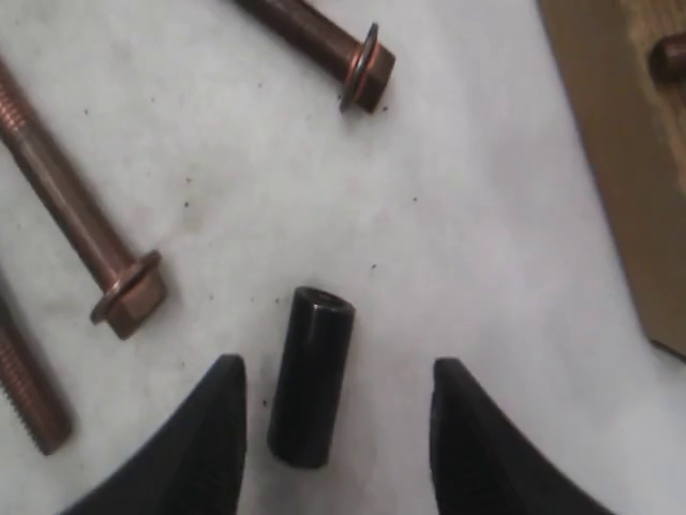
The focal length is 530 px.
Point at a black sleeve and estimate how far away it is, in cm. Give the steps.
Location: (312, 376)
Edges: (293, 467), (327, 292)
Apparent size = sqrt((327 - 293)**2 + (467 - 292)**2) = 178 px
Physical size ~ 4.4 cm
Distance from the camera = focal length * physical size / apparent size = 530 * 4.4 / 178 = 13.1 cm
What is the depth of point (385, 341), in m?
0.148
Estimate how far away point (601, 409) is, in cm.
16.0
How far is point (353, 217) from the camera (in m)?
0.148
